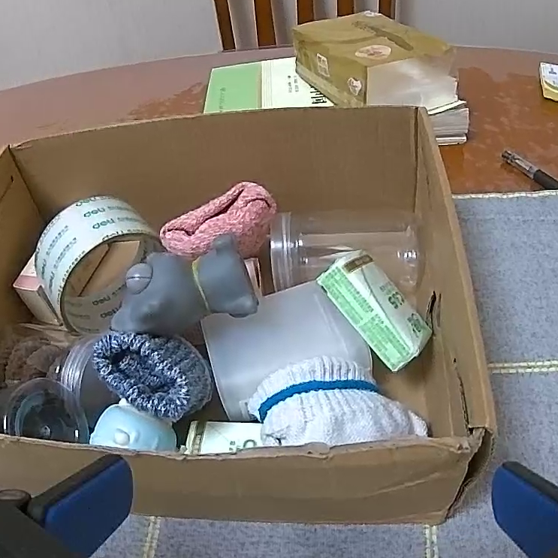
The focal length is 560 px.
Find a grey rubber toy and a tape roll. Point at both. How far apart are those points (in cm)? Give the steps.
Grey rubber toy: pixel (173, 291), depth ~ 27.0 cm
Tape roll: pixel (98, 237), depth ~ 30.2 cm
Gap in the image plane ~ 6.5 cm
Depth gap = 30.2 - 27.0 = 3.2 cm
Distance = sqrt(gap in the image plane**2 + depth gap**2) = sqrt(6.5**2 + 3.2**2) = 7.2 cm
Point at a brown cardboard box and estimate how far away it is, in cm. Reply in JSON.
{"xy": [327, 156], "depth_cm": 34.7}
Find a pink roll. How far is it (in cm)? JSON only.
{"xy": [243, 213], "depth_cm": 31.5}
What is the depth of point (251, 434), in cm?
28.9
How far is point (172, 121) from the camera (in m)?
0.329
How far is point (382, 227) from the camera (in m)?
0.393
